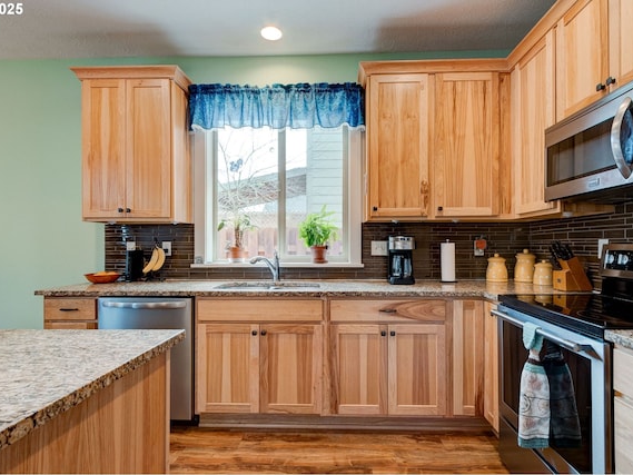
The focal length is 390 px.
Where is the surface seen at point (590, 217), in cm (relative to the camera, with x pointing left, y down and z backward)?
(-160, -12, -224)

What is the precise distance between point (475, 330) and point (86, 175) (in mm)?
2769

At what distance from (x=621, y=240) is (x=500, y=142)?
0.95 meters

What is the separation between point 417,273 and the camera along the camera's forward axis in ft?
9.57

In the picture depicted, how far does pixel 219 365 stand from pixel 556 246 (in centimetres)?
217

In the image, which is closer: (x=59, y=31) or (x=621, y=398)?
(x=621, y=398)

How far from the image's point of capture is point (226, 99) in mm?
2964

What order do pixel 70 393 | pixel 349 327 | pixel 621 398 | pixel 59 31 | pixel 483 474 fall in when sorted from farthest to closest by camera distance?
pixel 59 31
pixel 349 327
pixel 483 474
pixel 621 398
pixel 70 393

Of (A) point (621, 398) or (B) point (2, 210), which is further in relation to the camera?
(B) point (2, 210)

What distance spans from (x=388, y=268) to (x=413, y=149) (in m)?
0.85

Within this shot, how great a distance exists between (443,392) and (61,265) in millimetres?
2991

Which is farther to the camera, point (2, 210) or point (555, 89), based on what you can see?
point (2, 210)

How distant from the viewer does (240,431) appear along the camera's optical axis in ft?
8.03

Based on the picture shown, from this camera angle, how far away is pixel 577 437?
137 cm

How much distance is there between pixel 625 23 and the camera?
1.54 m

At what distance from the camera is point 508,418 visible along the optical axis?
1.91 meters

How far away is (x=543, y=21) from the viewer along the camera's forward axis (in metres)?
2.15

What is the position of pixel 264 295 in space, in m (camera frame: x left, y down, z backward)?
(0.32, 0.35, -2.40)

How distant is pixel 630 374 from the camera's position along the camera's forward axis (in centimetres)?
114

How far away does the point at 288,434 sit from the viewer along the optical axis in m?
2.39

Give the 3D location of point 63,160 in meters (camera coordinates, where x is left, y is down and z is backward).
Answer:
(2.00, -0.61, -3.16)

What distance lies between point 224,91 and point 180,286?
147cm

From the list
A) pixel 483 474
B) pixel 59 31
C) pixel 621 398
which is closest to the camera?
pixel 621 398
